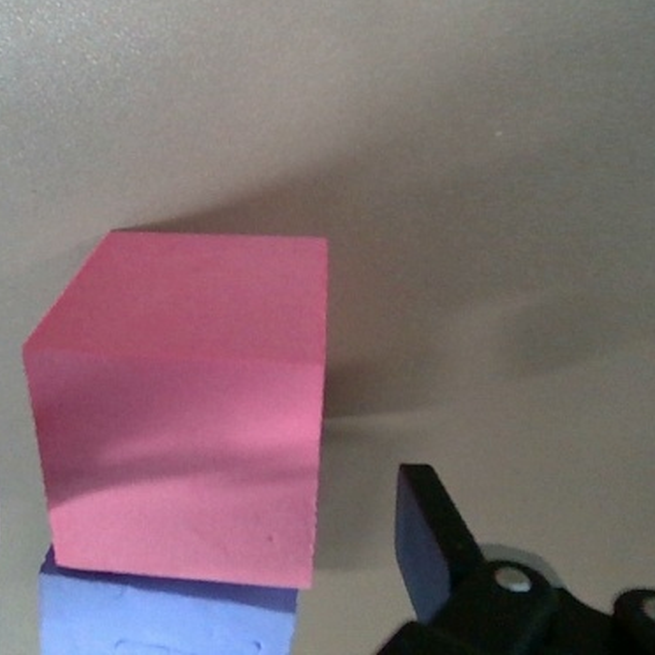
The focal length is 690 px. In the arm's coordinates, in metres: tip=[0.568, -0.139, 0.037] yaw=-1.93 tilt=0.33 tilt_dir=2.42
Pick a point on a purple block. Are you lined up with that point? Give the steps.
Purple block: at (173, 618)
Spot straight below the gripper: (196, 497)
Gap right in the image: about -0.005 m
Gap up in the image: about -0.024 m
Image right, in the arm's axes = (cos(yaw), sin(yaw)) = (cos(-1.93), sin(-1.93)) = (-0.352, -0.936)
Image up, in the arm's axes = (-sin(yaw), cos(yaw)) = (0.936, -0.352)
Move = gap right * image right + gap up * image up = -0.005 * (-0.352, -0.936) + (-0.024) * (0.936, -0.352) = (-0.021, 0.013) m
Target = tip + move = (0.568, -0.139) + (-0.021, 0.013) = (0.547, -0.126) m
Length of the move = sqrt((-0.021)^2 + 0.013^2) = 0.025 m
Lined up (within 0.02 m)? 0.025 >= 0.02, so no
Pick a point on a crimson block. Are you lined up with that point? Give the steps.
Crimson block: at (183, 411)
Spot straight below the gripper: (196, 497)
Gap right in the image: about 0.002 m
Gap up in the image: about 0.038 m
Image right, in the arm's axes = (cos(yaw), sin(yaw)) = (cos(-1.93), sin(-1.93)) = (-0.352, -0.936)
Image up, in the arm's axes = (-sin(yaw), cos(yaw)) = (0.936, -0.352)
Move = gap right * image right + gap up * image up = 0.002 * (-0.352, -0.936) + 0.038 * (0.936, -0.352) = (0.035, -0.015) m
Target = tip + move = (0.568, -0.139) + (0.035, -0.015) = (0.603, -0.154) m
Length of the move = sqrt(0.035^2 + (-0.015)^2) = 0.038 m
Lined up (within 0.02 m)? 0.038 >= 0.02, so no
